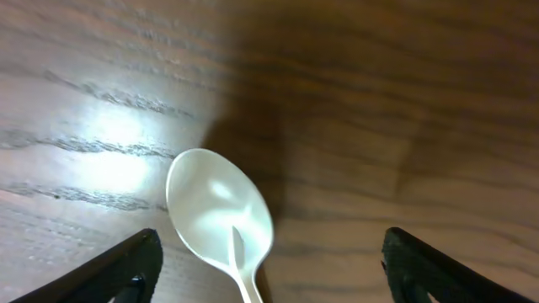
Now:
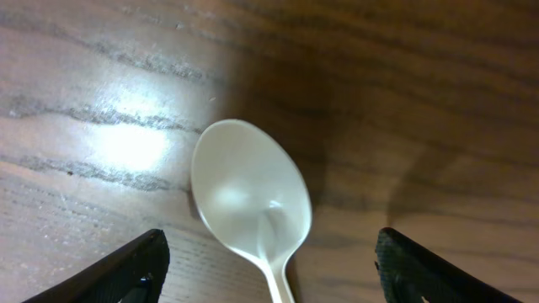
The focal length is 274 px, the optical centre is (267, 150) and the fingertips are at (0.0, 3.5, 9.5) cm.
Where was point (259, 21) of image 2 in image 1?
[220, 67]
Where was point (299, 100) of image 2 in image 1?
[256, 129]
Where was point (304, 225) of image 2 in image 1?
[268, 236]
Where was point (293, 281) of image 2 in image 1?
[263, 288]
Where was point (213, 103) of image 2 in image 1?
[184, 132]
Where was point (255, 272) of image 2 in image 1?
[228, 281]
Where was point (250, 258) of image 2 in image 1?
[223, 268]
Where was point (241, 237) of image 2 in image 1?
[213, 249]
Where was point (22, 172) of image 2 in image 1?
[11, 197]
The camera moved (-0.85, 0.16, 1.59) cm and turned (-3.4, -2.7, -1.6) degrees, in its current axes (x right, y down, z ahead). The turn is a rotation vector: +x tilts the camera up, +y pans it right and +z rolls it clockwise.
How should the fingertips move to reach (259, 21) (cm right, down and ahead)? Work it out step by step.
Same point in image 1: (220, 67)
Lens distortion: small
Without the rotation = (220, 67) rotated by (3.4, 2.7, 1.6) degrees = (235, 48)
Shift in y = 48 − 21 = 27 px
Pixels from centre = 48 − 150 = -102 px
Depth = (focal length × move down − pixels from centre × move ahead) ÷ shift = (274 × 0.16 − (-102) × 1.59) ÷ 27 = (43.84 − (-162.18)) ÷ 27 = 206.02 ÷ 27 = 7.6 cm
Right of the camera = (x − centre x) × depth ÷ focal length = (259 − 267) × 7.6 ÷ 274 = -0.2 cm
Down from the camera = (y − centre y) × depth ÷ focal length = (21 − 150) × 7.6 ÷ 274 = -3.6 cm
From the fingertips = (right, down, depth) − fingertips = (-0.2, -3.6, 7.6) − (0.0, 3.5, 9.5) = (-0.2, -7.1, -1.9) cm
Between the fingers? no
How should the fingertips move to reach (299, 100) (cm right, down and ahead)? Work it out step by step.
Same point in image 1: (256, 129)
Lens distortion: small
Without the rotation = (256, 129) rotated by (3.4, 2.7, 1.6) degrees = (270, 112)
Shift in x = 270 − 299 = -29 px
Pixels from centre = 270 − 267 = 3 px
Depth = (focal length × move right − pixels from centre × move ahead) ÷ shift = (274 × (-0.85) − 3 × 1.59) ÷ (-29) = (-232.9 − 4.77) ÷ (-29) = -237.67 ÷ (-29) = 8.2 cm
Right of the camera = (x − centre x) × depth ÷ focal length = (299 − 267) × 8.2 ÷ 274 = 1.0 cm
Down from the camera = (y − centre y) × depth ÷ focal length = (100 − 150) × 8.2 ÷ 274 = -1.5 cm
From the fingertips = (right, down, depth) − fingertips = (1.0, -1.5, 8.2) − (0.0, 3.5, 9.5) = (1.0, -5.0, -1.3) cm
Between the fingers? no
